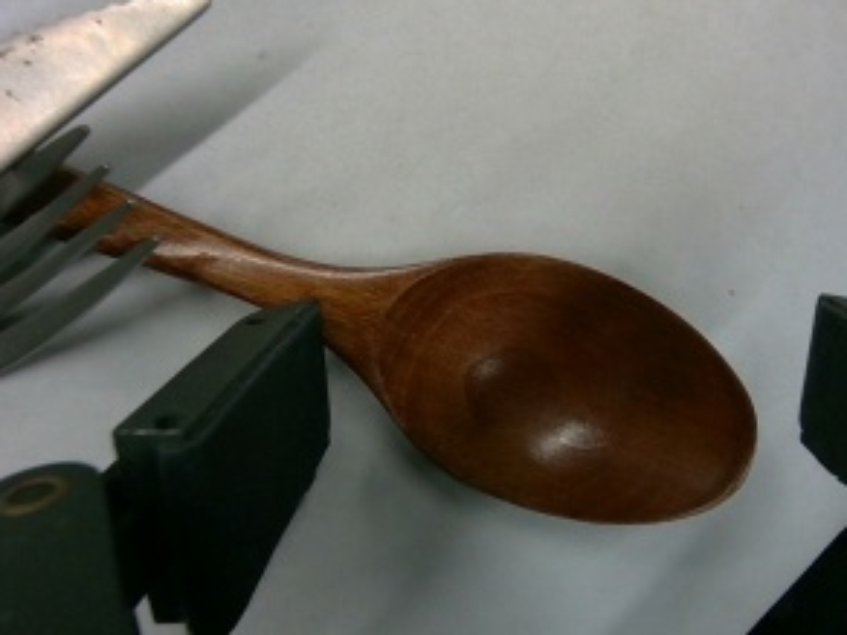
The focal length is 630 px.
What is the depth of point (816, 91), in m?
0.130
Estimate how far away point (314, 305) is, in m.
0.096
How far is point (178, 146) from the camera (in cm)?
10.4
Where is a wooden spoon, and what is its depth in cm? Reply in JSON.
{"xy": [540, 375], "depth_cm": 10.8}
